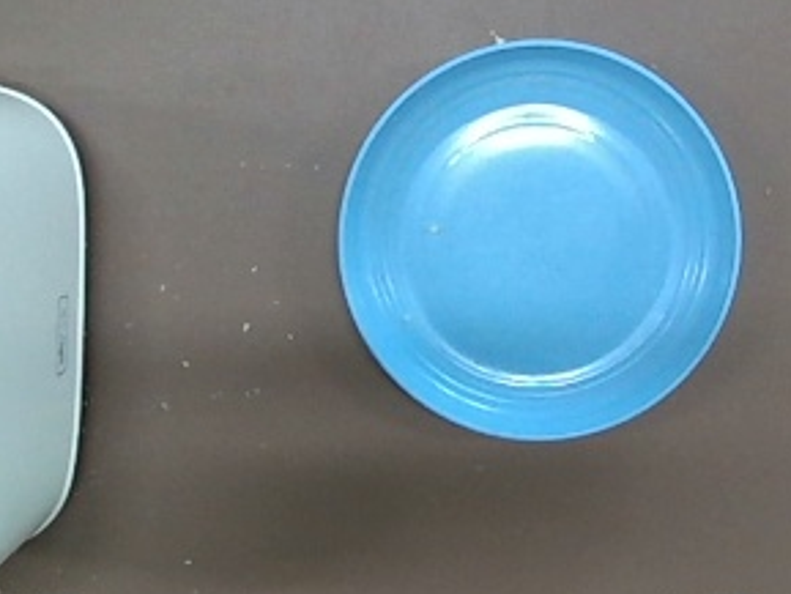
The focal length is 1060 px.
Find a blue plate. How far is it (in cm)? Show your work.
Pixel: (540, 206)
Endpoints: (340, 240), (740, 240)
Size in pixels = 740 - 340 = 400 px
Real size ≈ 19.8 cm
Depth = focal length * real size / size in pixels = 1060 * 19.8 / 400 = 52.5 cm
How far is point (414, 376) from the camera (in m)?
0.532
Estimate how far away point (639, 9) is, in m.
0.542
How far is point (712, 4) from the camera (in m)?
0.543
